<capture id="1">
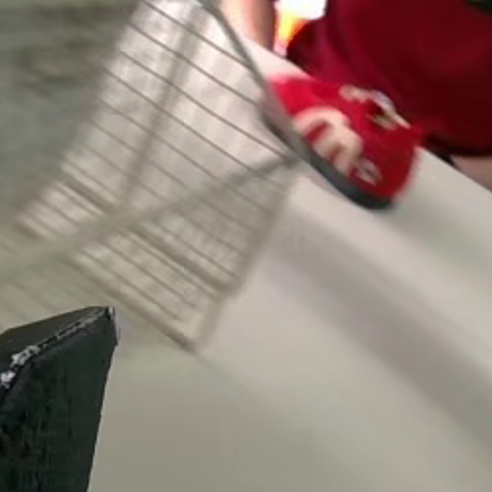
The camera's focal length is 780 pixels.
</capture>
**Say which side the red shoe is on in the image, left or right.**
right

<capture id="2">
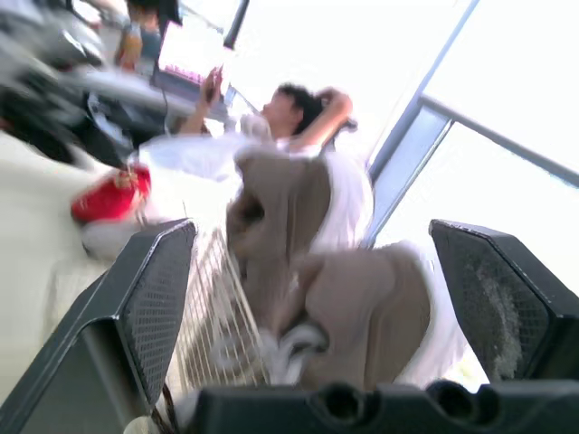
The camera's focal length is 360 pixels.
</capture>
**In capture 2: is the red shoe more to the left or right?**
left

